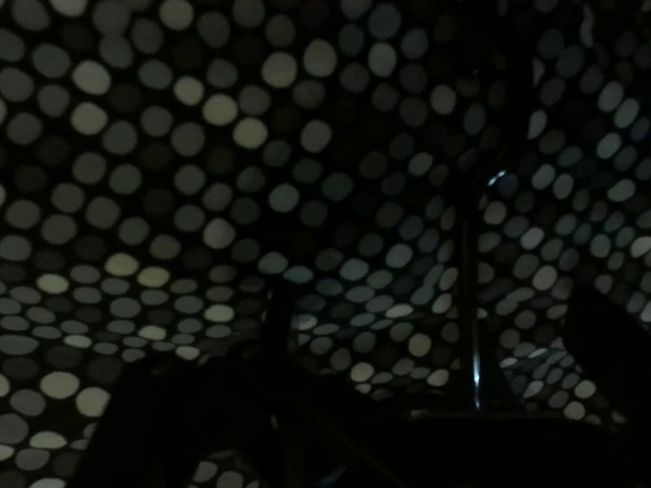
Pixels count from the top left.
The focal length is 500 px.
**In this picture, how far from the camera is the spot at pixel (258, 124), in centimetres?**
around 13.4 cm

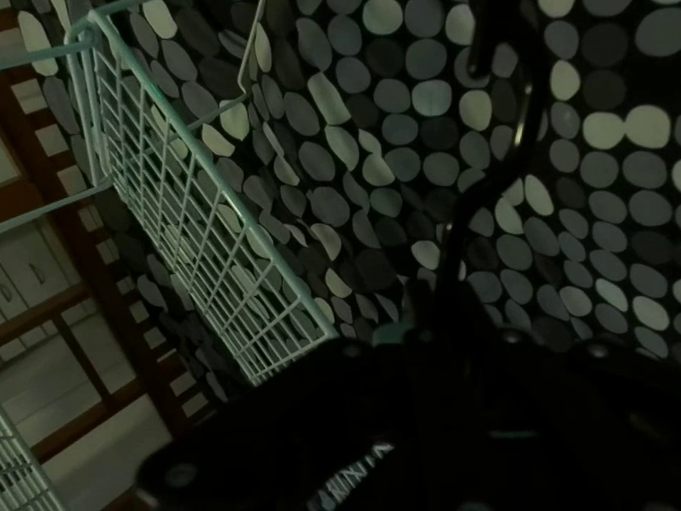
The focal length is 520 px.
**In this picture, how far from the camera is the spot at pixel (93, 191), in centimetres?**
around 50.0 cm

